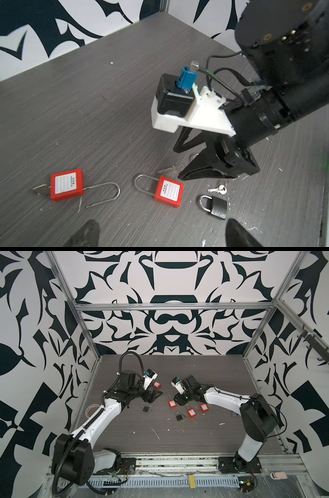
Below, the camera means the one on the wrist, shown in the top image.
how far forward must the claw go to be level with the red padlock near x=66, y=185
about 14.2 cm
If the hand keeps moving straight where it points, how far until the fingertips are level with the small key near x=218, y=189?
about 18.0 cm
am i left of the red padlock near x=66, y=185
no
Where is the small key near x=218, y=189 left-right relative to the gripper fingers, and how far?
11.9 cm to the right
